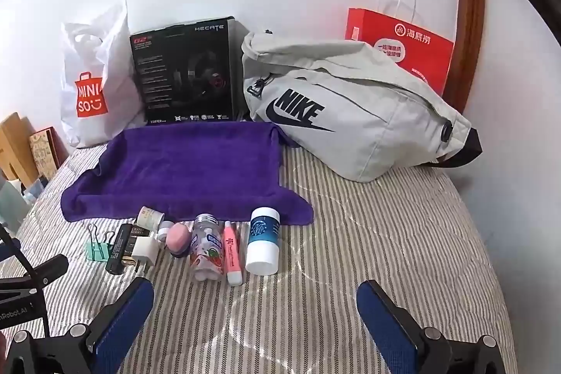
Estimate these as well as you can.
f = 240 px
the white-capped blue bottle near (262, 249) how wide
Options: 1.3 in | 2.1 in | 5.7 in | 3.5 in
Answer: 1.3 in
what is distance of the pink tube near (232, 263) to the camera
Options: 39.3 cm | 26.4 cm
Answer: 26.4 cm
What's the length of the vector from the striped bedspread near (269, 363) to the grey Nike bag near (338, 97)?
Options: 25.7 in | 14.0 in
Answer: 14.0 in
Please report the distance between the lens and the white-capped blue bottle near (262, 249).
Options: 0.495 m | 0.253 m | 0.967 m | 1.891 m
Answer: 0.253 m
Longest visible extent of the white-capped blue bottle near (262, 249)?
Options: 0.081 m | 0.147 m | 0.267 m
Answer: 0.081 m
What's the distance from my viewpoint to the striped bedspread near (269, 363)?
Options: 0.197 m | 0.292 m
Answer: 0.197 m
